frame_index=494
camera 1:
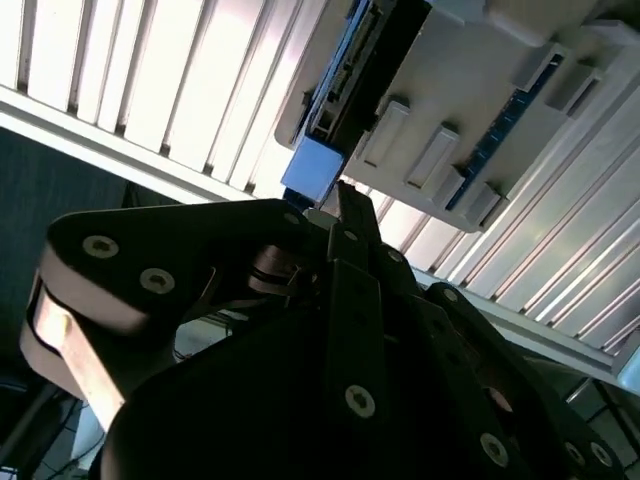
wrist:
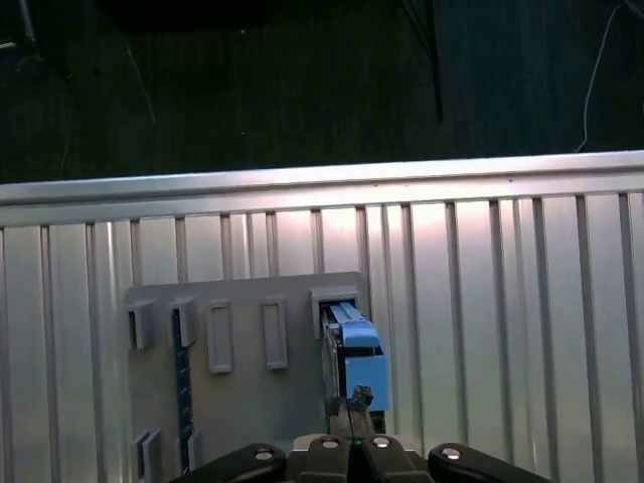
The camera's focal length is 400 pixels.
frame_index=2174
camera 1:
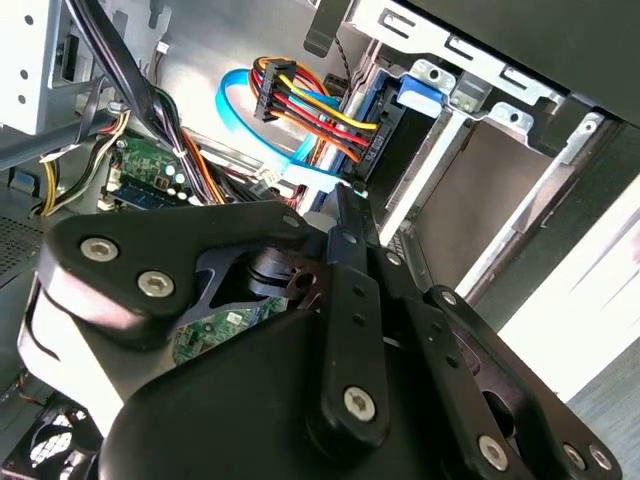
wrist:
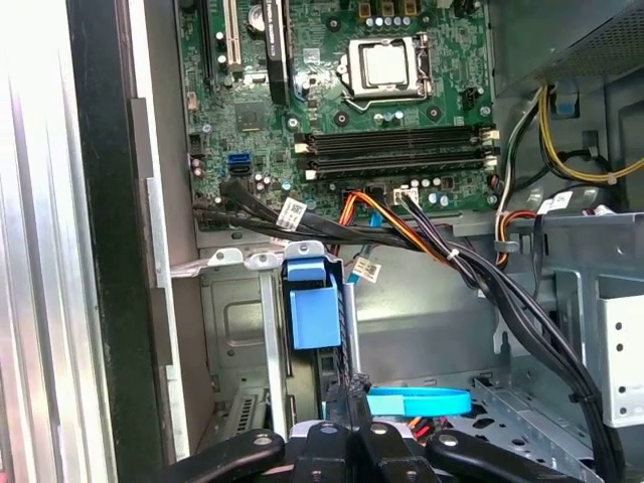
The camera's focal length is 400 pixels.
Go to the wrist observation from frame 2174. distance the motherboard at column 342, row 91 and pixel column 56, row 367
10.3 inches.
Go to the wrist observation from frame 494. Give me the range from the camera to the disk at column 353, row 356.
7.6 inches.
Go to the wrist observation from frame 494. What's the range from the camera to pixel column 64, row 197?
13.5 inches.
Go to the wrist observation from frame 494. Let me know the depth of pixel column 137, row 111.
43.8 inches.
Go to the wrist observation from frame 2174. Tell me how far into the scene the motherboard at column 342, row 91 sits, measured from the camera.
12.3 inches.
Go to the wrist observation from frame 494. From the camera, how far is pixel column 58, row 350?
13.4 inches.
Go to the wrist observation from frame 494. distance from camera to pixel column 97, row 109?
43.8 inches.
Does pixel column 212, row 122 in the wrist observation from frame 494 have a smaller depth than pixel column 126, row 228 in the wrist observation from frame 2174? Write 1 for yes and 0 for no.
0
